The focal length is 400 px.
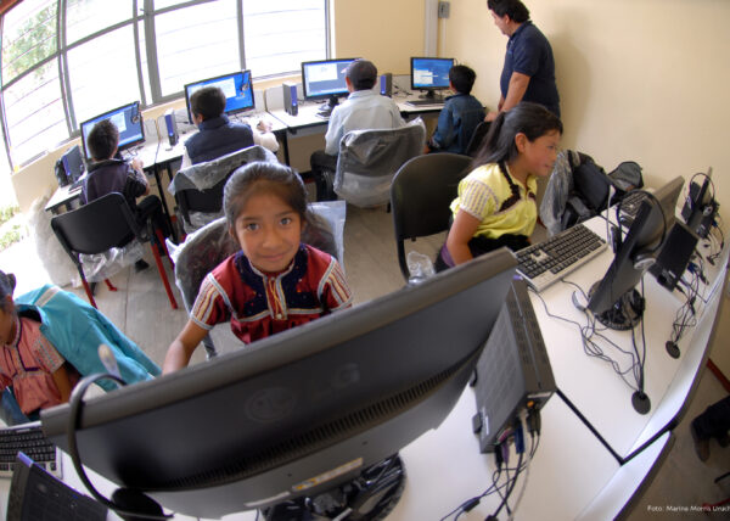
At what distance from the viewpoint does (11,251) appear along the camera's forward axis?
308cm

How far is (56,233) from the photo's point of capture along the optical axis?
81.7 inches

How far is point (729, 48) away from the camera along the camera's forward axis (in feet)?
6.64

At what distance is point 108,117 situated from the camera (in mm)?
2869

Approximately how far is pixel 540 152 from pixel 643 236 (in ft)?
1.56

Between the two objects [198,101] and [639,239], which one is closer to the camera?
[639,239]

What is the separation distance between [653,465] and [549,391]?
221 millimetres

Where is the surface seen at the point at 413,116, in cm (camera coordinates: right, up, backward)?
(44, 133, -367)

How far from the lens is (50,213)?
262 cm

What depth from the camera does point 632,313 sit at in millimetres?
1288

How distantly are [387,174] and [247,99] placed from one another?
1658 mm

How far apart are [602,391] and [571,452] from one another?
0.76 feet

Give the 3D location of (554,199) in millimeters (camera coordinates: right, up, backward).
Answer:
(1041, 338, -2191)

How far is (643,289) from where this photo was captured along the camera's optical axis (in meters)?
1.40

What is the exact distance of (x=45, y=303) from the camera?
44.8 inches

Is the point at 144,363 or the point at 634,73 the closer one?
the point at 144,363

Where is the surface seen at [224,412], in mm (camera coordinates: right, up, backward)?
(-124, -134, -351)

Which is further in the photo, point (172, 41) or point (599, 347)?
point (172, 41)

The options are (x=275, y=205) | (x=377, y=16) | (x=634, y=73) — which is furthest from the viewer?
(x=377, y=16)

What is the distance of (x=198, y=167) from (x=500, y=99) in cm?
248

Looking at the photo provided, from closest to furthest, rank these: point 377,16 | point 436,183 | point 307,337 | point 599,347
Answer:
point 307,337 → point 599,347 → point 436,183 → point 377,16

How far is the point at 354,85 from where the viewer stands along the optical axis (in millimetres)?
2785

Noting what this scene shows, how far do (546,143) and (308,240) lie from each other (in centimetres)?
87
